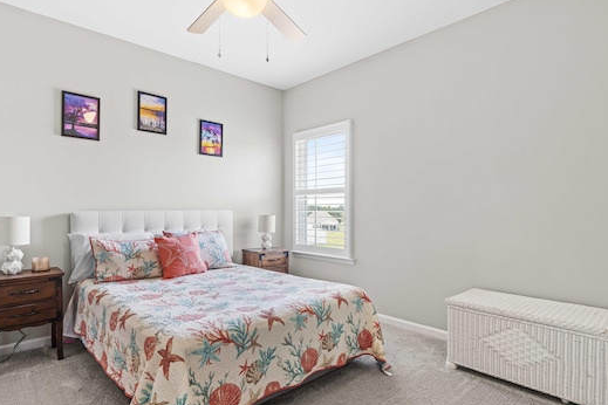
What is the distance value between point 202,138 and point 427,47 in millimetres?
2490

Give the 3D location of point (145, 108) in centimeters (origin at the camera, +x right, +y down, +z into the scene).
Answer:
(-159, -94, 363)

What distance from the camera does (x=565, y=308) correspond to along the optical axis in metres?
2.36

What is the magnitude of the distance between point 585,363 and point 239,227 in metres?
3.47

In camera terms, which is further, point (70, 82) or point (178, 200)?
point (178, 200)

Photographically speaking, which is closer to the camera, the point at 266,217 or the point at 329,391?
the point at 329,391

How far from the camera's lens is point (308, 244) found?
14.8 feet

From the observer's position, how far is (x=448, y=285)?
316 centimetres

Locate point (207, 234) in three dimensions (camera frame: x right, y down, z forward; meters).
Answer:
(-0.97, 0.33, 3.58)

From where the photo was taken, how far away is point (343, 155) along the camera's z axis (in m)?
4.11

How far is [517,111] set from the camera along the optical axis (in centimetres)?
279

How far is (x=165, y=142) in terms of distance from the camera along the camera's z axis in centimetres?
378

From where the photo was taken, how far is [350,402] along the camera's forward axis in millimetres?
2119

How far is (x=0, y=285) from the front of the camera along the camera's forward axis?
8.10ft

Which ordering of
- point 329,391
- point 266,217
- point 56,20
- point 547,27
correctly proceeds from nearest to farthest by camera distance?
point 329,391
point 547,27
point 56,20
point 266,217

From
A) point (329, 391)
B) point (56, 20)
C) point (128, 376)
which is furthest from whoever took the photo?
point (56, 20)

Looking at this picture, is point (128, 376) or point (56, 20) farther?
point (56, 20)

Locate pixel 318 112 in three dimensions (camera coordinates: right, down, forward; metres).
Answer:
(0.17, -1.09, 4.41)

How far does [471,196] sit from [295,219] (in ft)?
7.44

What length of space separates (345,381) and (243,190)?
8.81 feet

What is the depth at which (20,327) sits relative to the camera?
8.35ft

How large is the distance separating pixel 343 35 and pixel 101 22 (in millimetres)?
2151

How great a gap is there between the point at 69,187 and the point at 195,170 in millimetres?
1227
